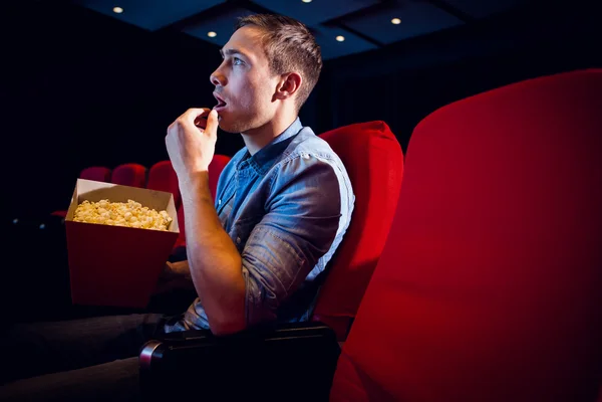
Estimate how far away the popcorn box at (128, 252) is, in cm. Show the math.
Endpoints: (121, 185), (121, 306)
True size ≈ 26.7 cm
Apparent size = 306 - 185 = 121 px
Focal length ≈ 450 px
Distance = focal length × true size / apparent size = 450 × 26.7 / 121 = 99.3 cm
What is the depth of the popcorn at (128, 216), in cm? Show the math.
Endpoints: (75, 209), (172, 219)
True size ≈ 23.6 cm
Apparent size = √((172 - 75)² + (219 - 209)²) = 98 px
Distance = focal length × true size / apparent size = 450 × 23.6 / 98 = 108.4 cm
